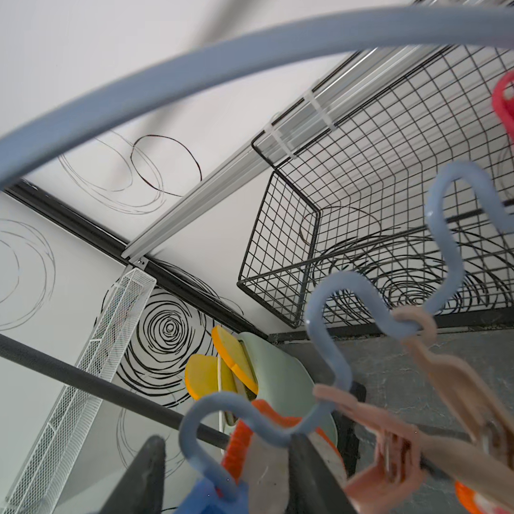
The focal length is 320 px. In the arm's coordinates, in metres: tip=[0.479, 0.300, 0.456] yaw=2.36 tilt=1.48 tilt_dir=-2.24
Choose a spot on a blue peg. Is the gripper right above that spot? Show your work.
Blue peg: pixel (208, 513)
Going straight down, the gripper lands at: (229, 441)
Offset right in the picture ≈ -0.013 m
Offset up in the picture ≈ -0.013 m
Picture right, in the arm's axes = (cos(yaw), sin(yaw)) = (cos(2.36), sin(2.36)) = (-0.710, 0.704)
Picture up, in the arm's axes = (-sin(yaw), cos(yaw)) = (-0.704, -0.710)
Move = offset right × picture right + offset up × picture up = -0.013 × (-0.710, 0.704) + (-0.013) × (-0.704, -0.710) = (0.018, 0.000) m
Target = tip + move = (0.479, 0.300) + (0.018, 0.000) = (0.497, 0.300) m
Length of the move = √(0.018² + 0.000²) = 0.018 m
Lined up (within 0.02 m)? 0.018 < 0.02, so yes
